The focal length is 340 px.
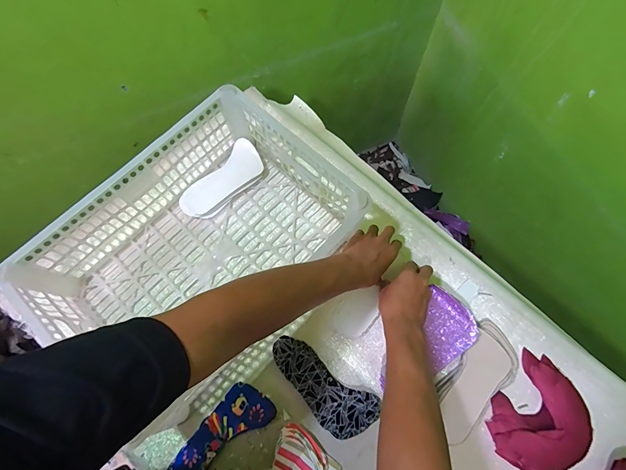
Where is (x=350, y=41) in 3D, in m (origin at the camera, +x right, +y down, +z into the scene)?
(0.098, -0.512, 0.891)

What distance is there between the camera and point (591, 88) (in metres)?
0.676

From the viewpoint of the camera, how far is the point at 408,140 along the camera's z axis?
1.393 meters

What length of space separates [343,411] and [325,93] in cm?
87.1

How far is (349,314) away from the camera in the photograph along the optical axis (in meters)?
0.560

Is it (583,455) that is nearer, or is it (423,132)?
(583,455)

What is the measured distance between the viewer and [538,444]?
1.583 feet

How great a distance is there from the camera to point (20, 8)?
56.6 cm

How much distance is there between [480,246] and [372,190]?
77.0 cm

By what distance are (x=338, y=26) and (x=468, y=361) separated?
2.606 feet

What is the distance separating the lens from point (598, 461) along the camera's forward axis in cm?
48.1

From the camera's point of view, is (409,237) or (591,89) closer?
(409,237)

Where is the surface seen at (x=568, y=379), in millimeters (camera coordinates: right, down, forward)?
(393, 221, 518)

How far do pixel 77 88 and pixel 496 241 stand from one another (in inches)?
50.09

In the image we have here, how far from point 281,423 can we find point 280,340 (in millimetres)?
122

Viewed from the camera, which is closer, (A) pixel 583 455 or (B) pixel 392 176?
(A) pixel 583 455

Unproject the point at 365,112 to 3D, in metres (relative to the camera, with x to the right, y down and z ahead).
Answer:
(0.192, -0.447, 1.227)

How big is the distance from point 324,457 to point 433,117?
109.3cm

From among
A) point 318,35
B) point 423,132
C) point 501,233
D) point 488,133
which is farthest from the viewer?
point 423,132

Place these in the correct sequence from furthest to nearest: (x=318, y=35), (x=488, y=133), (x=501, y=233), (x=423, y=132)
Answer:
(x=423, y=132) → (x=501, y=233) → (x=488, y=133) → (x=318, y=35)

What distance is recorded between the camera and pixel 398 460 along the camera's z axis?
1.075 feet

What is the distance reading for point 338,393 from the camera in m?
0.518

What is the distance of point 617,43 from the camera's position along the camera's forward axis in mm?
616
